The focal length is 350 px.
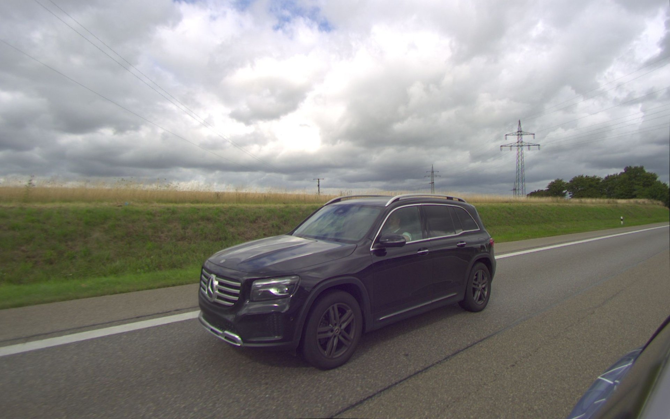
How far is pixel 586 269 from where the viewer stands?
8.40 metres

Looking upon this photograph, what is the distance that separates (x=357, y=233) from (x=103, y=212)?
7662 mm

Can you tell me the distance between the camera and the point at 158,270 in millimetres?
8406

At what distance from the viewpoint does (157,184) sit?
14196 mm

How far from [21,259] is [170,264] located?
116 inches

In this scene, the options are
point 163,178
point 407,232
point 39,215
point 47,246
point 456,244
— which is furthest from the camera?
point 163,178

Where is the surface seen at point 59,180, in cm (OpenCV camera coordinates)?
(-1019, -91, 1300)

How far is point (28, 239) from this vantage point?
26.0 feet

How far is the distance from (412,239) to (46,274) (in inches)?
303

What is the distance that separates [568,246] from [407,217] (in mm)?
12580

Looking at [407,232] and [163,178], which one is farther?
[163,178]

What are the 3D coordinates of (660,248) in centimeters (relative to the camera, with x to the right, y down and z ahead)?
(1228, 154, 1291)

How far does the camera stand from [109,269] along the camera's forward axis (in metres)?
8.04

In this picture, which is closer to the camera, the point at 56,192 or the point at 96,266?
the point at 96,266

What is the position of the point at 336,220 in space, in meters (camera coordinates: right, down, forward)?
(0.09, 0.22, 5.33)

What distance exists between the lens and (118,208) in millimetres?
10032

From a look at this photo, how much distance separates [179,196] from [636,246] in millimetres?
17735

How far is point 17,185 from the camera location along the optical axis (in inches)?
444

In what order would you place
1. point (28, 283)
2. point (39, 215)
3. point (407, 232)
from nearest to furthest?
point (407, 232)
point (28, 283)
point (39, 215)

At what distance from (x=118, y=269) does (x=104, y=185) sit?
618cm

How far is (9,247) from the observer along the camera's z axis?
759 cm

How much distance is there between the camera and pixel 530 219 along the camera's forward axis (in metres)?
26.1
